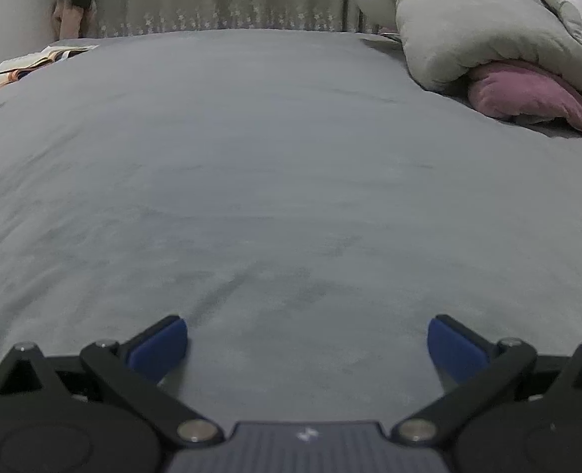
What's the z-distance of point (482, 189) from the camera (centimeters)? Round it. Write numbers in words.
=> twenty-six centimetres
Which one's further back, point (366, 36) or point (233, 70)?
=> point (366, 36)
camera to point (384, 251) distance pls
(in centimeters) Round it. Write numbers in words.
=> twenty centimetres
